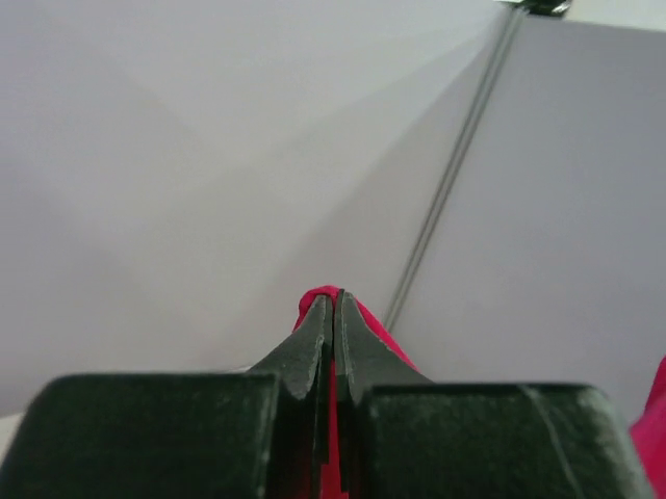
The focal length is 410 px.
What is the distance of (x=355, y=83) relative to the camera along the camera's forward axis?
0.760m

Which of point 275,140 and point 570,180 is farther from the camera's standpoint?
point 570,180

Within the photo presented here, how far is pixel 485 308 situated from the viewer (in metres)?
0.982

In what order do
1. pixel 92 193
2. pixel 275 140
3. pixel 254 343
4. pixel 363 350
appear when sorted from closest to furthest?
pixel 363 350 → pixel 92 193 → pixel 275 140 → pixel 254 343

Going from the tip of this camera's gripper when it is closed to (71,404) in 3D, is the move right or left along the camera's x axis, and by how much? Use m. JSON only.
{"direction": "left", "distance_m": 0.020}

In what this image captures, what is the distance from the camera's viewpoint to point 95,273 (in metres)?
0.677

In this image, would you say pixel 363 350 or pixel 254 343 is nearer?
pixel 363 350

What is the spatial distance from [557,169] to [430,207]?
32.4 centimetres

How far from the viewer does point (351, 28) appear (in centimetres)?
70.0

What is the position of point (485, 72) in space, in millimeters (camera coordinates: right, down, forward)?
(335, -409, 925)

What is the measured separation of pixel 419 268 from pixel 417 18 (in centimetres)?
62.3

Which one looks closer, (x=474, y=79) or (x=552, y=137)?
(x=552, y=137)

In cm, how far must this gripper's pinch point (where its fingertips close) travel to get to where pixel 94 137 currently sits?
57.5

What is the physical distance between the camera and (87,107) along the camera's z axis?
55.0 centimetres

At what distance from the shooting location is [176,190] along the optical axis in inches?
26.74

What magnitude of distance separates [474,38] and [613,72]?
27.5cm

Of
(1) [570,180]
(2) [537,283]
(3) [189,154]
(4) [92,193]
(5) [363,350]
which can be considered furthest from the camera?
(2) [537,283]

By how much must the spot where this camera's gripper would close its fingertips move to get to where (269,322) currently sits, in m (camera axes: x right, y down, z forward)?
(-0.165, 0.152, 0.823)

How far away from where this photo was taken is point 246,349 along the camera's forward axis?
3.212 feet

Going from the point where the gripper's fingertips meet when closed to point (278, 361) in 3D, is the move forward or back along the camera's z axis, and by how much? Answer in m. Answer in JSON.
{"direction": "back", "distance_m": 0.065}

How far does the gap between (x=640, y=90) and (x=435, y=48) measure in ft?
1.233

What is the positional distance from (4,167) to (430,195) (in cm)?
85.0

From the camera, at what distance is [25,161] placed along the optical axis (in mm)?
543

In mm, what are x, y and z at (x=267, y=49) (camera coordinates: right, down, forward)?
(-112, -319, 641)

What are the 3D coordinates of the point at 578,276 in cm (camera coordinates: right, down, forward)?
(48.0, 5.0, 81.1)

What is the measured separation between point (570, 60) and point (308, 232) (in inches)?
24.83

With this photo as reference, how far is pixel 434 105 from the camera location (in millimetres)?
895
